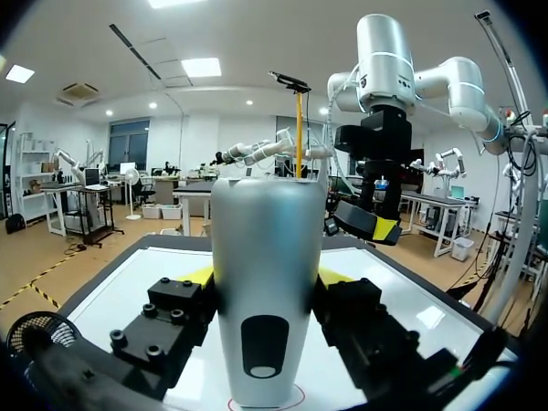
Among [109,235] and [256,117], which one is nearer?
[109,235]

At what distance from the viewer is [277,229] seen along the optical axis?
0.075 m

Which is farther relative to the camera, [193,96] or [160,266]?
[193,96]

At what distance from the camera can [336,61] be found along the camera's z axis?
2120 mm

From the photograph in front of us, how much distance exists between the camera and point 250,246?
7.5 cm

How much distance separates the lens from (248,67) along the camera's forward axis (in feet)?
8.083

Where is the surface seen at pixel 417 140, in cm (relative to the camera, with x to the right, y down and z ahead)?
(471.8, -206.1, 474.1)

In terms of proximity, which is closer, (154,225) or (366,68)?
(366,68)

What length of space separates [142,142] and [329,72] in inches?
196.99

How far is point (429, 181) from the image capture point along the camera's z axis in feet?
14.705

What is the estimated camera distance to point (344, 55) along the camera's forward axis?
6.256 feet

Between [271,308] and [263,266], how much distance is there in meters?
0.021

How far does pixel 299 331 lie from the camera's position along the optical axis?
0.280 ft

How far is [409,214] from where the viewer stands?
459.7cm

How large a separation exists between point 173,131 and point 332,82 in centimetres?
520.1

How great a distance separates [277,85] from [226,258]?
3869 millimetres

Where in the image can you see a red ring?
[265, 407]

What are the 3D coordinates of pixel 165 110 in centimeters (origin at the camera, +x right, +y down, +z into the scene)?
(-280.5, -244.7, 401.3)
